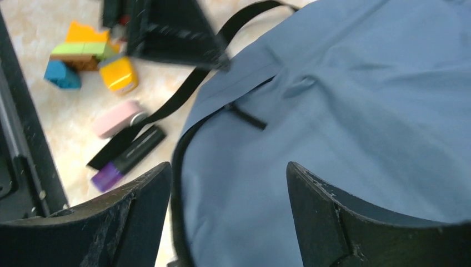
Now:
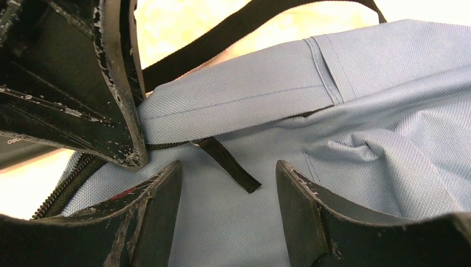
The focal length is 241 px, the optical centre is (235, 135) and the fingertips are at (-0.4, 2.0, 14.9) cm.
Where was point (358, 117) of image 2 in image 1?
[296, 67]
